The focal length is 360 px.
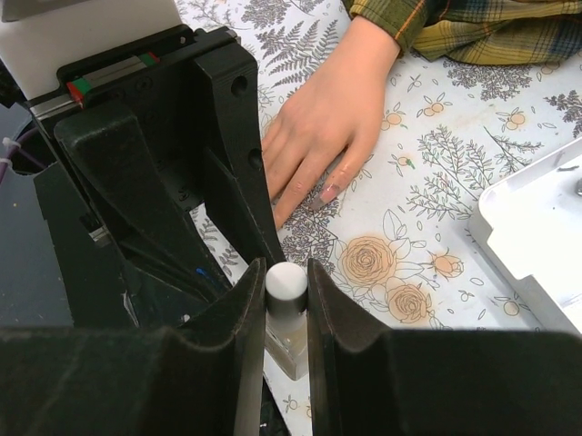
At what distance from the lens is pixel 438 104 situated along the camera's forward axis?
0.301m

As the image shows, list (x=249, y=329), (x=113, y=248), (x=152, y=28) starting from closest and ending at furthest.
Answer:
1. (x=249, y=329)
2. (x=152, y=28)
3. (x=113, y=248)

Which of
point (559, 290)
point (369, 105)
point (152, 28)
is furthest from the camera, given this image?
point (369, 105)

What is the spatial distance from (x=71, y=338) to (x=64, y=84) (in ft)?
0.348

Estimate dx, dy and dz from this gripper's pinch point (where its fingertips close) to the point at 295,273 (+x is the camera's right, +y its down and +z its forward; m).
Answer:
(0.003, 0.000, -0.020)

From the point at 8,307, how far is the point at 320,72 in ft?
1.185

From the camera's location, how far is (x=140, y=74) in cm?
11.5

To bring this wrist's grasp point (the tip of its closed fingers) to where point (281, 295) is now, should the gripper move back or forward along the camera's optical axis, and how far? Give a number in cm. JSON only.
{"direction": "back", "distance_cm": 2.5}

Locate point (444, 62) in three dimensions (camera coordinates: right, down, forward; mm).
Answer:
(136, -142, 315)

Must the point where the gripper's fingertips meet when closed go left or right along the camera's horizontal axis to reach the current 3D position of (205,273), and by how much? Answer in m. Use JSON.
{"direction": "left", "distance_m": 0.034}

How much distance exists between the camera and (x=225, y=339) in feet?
0.227

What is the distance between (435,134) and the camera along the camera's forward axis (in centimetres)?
29.1

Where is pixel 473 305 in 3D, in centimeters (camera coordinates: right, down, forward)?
(12.1, 5.6, 23.6)

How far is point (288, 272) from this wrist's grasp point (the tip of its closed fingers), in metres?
0.020

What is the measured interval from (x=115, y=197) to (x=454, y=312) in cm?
21.7

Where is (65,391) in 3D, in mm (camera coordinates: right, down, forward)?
(-19, 15, 31)

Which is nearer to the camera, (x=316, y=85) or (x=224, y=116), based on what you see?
(x=224, y=116)

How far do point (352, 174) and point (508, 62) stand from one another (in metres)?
0.159

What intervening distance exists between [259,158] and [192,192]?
53 millimetres

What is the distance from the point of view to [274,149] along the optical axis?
0.972ft

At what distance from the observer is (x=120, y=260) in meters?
0.323

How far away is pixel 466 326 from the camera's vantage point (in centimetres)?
23.3

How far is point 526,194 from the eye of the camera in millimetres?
252

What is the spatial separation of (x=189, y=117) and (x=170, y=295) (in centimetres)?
19.2

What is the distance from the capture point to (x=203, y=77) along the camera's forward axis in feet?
0.408

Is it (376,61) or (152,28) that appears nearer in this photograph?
(152,28)
